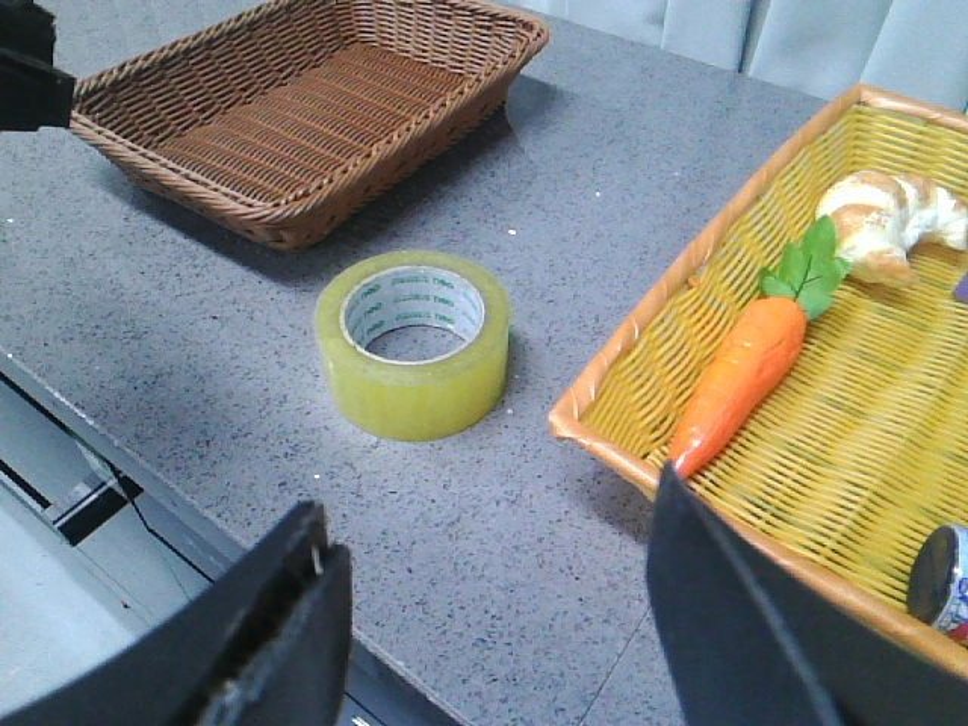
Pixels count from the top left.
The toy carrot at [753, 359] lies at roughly 40.6 centimeters from the camera.
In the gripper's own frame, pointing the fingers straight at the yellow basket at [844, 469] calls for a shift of 18.7 centimeters right and 12.8 centimeters down.
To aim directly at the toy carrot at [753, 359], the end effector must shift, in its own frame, down.
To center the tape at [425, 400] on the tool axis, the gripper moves 3.3 centimeters left and 9.3 centimeters down.
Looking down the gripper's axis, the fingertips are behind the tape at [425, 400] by 25.8 centimeters.
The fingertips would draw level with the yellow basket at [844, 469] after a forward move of 25.0 centimeters.
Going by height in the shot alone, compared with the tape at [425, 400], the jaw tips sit lower.
